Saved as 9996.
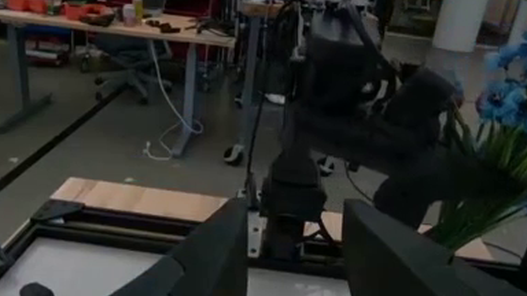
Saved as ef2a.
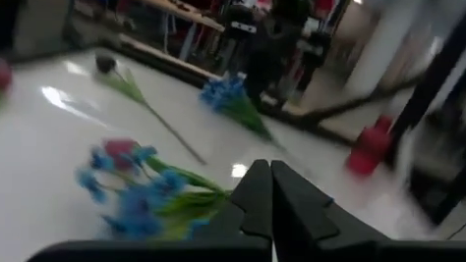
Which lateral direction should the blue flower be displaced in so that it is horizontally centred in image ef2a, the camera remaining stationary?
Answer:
right
